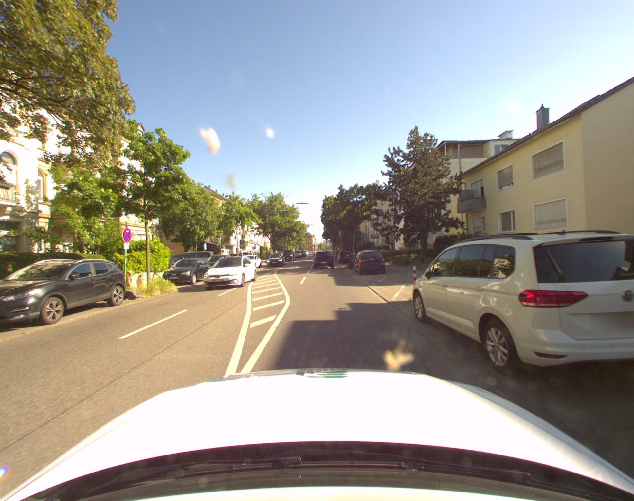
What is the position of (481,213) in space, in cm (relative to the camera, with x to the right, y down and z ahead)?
(1388, -303, 2676)

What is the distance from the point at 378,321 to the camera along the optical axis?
6757 mm

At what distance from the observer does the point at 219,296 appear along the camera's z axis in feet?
37.8

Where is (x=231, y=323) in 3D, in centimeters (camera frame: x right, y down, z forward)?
(-185, 156, 691)

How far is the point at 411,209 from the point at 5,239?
27.9 m

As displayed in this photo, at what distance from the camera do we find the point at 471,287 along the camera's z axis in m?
4.30

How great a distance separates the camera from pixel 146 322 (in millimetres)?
7511

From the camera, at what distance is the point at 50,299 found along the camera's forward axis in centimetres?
809

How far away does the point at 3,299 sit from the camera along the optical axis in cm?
746

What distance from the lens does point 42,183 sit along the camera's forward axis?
2245 cm

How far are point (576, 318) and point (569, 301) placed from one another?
18cm

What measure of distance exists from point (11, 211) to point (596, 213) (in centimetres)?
3092

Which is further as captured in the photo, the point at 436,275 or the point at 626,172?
the point at 626,172

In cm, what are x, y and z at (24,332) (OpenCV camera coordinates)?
(-677, 186, 736)

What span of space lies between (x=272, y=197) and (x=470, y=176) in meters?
32.4

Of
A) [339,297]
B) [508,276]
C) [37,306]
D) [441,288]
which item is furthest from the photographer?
[339,297]

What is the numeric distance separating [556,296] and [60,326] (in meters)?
10.2

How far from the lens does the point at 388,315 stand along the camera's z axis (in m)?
7.51

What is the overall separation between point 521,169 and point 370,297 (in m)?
17.7

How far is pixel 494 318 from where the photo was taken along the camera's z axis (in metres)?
3.86

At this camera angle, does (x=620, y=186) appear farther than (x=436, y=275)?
Yes

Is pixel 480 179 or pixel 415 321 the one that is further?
pixel 480 179

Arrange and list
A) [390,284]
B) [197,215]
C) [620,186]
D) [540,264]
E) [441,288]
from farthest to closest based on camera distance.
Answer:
[197,215] → [620,186] → [390,284] → [441,288] → [540,264]
